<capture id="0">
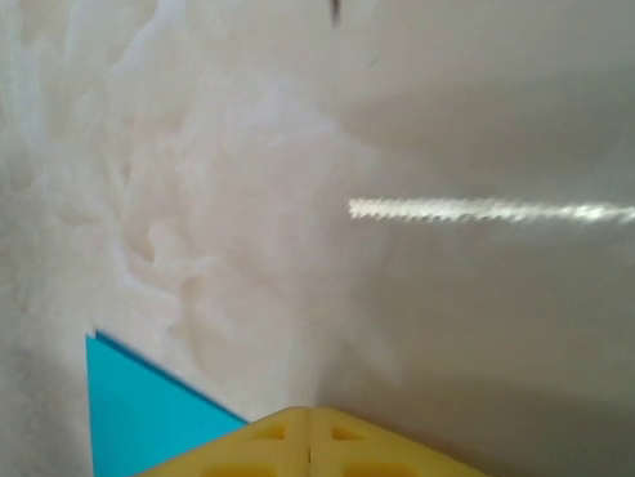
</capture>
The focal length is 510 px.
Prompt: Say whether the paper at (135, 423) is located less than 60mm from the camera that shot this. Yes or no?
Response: No

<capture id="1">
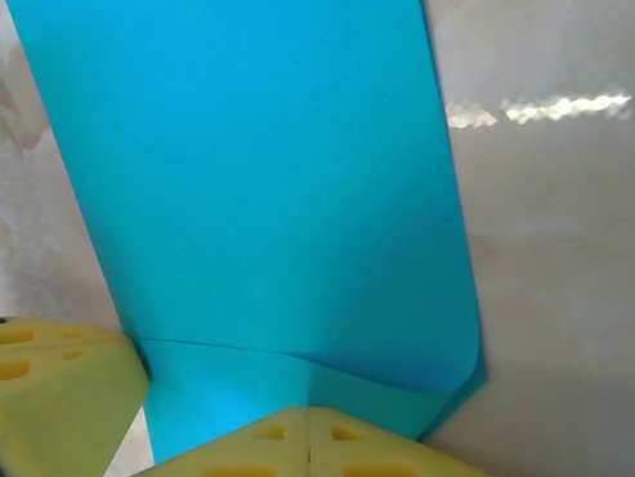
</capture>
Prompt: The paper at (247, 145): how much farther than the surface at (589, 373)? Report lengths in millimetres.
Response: 24mm.

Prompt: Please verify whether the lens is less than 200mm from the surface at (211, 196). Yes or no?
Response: Yes

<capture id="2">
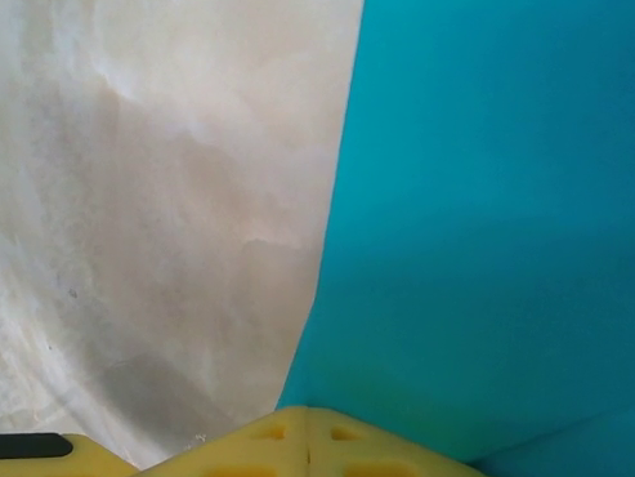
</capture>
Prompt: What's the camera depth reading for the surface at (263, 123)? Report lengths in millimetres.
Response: Looks like 83mm.

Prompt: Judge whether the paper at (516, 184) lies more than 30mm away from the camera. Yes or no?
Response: Yes

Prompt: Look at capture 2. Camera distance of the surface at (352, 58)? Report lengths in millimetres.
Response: I'd say 69mm.

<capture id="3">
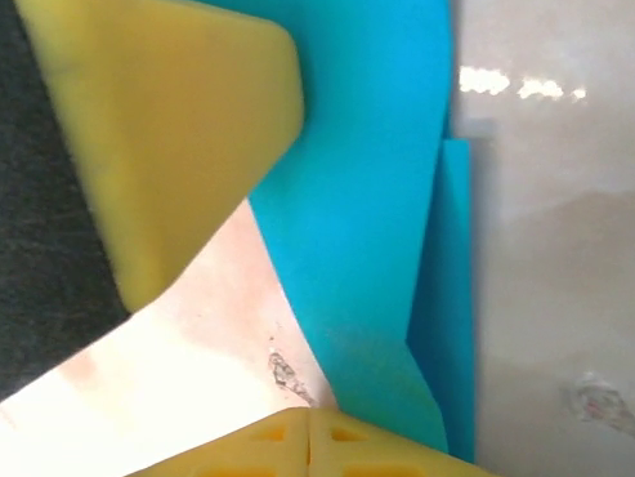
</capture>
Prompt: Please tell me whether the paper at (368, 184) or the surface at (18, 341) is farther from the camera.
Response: The paper at (368, 184) is deeper.

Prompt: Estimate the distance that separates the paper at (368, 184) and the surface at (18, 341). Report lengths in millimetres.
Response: Looks like 48mm.

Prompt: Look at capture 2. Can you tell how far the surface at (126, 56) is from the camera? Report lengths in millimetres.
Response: Around 106mm.

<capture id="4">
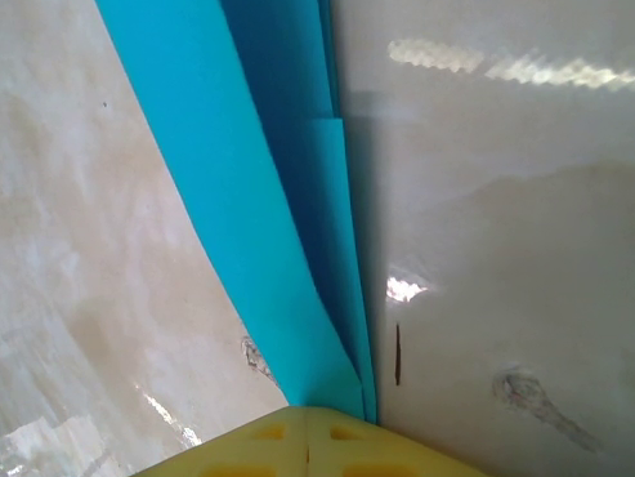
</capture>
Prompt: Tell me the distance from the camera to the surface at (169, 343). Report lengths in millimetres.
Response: Depth: 121mm.

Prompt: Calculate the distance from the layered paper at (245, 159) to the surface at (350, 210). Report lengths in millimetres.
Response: That's roughly 18mm.

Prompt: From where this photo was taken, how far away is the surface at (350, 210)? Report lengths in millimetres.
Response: The camera is 73mm from the surface at (350, 210).

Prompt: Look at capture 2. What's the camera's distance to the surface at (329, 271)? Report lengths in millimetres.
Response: It's roughly 80mm from the lens.

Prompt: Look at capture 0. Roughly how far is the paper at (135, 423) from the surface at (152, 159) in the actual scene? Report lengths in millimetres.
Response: Somewhere around 71mm.

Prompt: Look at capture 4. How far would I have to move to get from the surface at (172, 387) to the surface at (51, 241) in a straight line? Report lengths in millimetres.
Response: It comes to 65mm.

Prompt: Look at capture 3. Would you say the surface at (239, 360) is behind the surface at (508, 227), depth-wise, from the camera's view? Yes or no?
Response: Yes

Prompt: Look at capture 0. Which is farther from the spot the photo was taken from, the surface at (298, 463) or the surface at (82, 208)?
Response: It's the surface at (82, 208).

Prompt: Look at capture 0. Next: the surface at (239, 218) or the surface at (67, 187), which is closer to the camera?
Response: It's the surface at (239, 218).

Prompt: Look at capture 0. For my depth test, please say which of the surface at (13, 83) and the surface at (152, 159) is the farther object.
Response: The farther one is the surface at (13, 83).

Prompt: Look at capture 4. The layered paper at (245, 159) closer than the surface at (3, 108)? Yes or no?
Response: Yes

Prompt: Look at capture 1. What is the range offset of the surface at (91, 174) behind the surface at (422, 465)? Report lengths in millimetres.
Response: That's about 50mm.

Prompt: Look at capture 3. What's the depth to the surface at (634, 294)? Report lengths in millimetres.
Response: That's 61mm.

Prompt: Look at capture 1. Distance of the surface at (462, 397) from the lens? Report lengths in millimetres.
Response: It's 73mm away.

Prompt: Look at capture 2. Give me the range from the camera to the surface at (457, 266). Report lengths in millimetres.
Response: I'd estimate 64mm.

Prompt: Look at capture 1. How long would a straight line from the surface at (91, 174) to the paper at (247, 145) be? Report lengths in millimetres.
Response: Around 54mm, point to point.

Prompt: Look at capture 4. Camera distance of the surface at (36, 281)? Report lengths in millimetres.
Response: That's 169mm.

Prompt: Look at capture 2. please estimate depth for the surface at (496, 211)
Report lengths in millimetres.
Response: I'd estimate 60mm.

